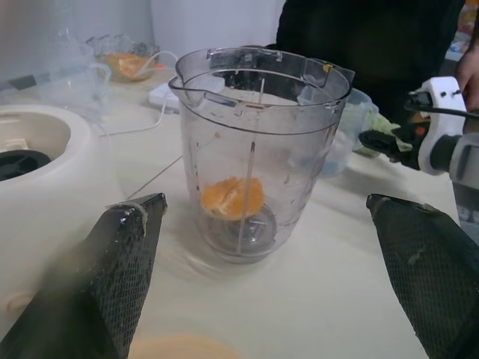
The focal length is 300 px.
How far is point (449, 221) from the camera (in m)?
0.069
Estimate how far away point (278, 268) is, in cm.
29.1
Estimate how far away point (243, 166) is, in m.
0.198
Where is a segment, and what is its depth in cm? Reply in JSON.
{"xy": [233, 197], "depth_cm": 22.2}
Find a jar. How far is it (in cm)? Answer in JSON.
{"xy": [258, 149], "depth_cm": 18.8}
